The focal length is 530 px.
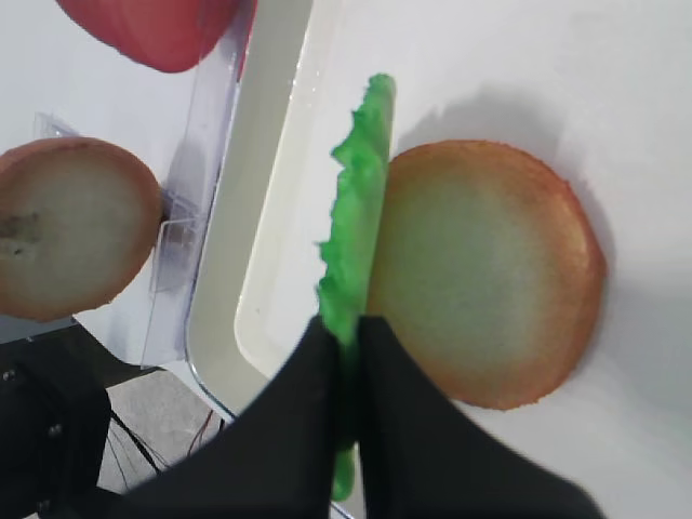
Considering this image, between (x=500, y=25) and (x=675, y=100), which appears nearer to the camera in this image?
(x=675, y=100)

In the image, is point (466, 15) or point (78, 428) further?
point (78, 428)

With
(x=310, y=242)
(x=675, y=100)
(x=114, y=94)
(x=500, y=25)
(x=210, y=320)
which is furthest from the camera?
(x=114, y=94)

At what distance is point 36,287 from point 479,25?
0.225 meters

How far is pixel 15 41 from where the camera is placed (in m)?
0.375

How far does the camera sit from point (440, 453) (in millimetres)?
67

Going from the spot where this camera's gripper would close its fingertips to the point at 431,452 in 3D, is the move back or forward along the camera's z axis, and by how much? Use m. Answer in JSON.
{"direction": "back", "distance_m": 0.056}

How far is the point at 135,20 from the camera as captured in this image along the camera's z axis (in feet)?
0.644

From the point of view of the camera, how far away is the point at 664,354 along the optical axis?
16.8cm

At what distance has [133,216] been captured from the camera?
10.98 inches

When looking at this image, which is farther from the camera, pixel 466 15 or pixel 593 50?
pixel 466 15

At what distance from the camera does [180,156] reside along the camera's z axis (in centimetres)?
29.3

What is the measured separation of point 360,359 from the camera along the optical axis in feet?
0.335

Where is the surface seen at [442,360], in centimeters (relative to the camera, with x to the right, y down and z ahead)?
(3.4, 4.3, 19.3)

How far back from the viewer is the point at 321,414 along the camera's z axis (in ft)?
0.257

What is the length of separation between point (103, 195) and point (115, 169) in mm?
14

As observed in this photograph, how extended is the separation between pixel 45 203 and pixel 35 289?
0.042 metres

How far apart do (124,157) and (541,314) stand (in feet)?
0.675

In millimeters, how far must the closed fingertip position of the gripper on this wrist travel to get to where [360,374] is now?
20

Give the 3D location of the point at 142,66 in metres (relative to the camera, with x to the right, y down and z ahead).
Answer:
(-0.117, -0.100, 0.301)

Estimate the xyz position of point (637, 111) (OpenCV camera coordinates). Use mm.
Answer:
(88, -40, 163)

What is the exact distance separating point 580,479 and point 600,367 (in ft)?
0.142

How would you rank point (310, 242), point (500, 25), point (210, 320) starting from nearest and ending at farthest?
point (500, 25) → point (310, 242) → point (210, 320)

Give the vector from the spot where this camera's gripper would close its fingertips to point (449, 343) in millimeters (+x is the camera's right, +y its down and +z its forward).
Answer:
(36, 11, 68)

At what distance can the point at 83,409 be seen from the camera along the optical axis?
37.8 centimetres

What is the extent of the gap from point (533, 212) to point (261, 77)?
0.426ft

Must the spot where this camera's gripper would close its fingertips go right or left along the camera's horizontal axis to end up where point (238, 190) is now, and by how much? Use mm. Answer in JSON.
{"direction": "left", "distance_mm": 52}
